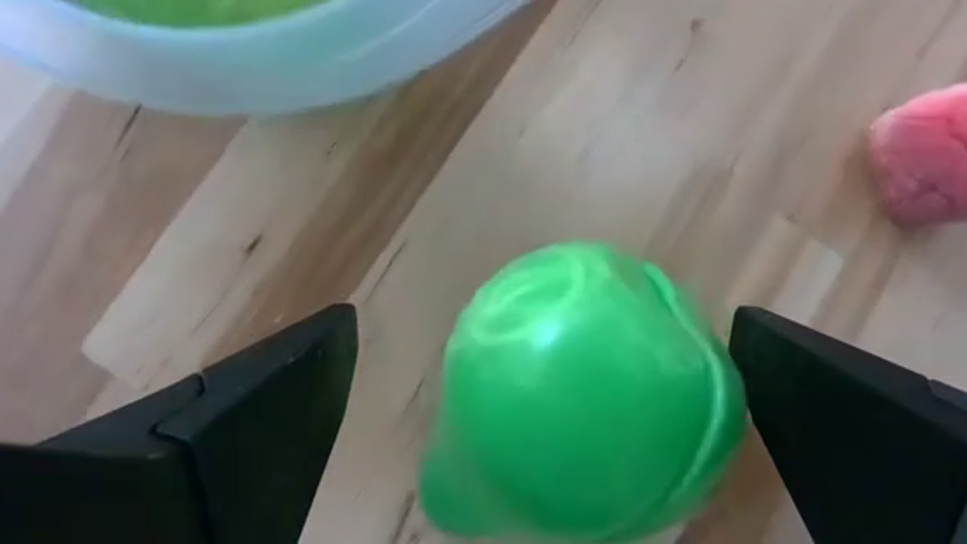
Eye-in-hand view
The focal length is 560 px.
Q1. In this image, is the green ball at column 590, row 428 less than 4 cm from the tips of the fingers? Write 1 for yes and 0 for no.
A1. 1

